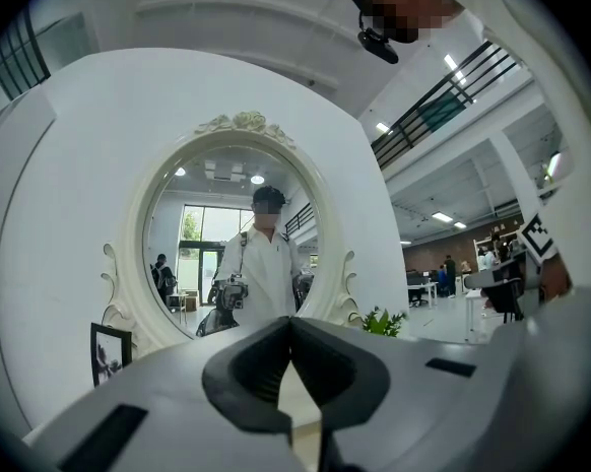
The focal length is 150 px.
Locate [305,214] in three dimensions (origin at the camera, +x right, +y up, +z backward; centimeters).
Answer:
(2.9, 6.4, -45.4)

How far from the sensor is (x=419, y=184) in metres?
2.200

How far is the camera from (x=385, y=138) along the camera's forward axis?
8.797 feet

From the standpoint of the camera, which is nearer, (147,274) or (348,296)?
(147,274)

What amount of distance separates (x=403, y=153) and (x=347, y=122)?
240.6 cm

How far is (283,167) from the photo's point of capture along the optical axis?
0.474m

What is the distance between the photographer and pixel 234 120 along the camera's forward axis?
37.9cm

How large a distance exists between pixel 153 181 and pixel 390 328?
0.667 metres

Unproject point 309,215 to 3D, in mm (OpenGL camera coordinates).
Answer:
(41, 61, -456)

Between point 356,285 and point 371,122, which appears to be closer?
point 356,285

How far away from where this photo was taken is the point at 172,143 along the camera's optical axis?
0.979 ft

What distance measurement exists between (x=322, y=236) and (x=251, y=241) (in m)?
0.194

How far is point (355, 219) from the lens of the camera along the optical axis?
0.536 m

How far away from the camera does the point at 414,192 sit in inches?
99.63

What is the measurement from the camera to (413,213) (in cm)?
357.2

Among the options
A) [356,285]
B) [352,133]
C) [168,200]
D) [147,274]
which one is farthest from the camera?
[352,133]

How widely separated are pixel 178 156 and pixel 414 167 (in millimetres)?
2975

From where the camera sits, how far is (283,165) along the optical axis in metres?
0.476

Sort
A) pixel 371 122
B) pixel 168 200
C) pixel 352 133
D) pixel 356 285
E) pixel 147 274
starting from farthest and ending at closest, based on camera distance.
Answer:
pixel 371 122 → pixel 352 133 → pixel 356 285 → pixel 168 200 → pixel 147 274

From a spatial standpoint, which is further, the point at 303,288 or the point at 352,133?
the point at 352,133

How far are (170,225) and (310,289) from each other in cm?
38.5

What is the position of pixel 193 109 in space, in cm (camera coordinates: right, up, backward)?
(-34.0, 43.9, -37.0)

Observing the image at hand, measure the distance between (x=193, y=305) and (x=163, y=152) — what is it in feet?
1.263
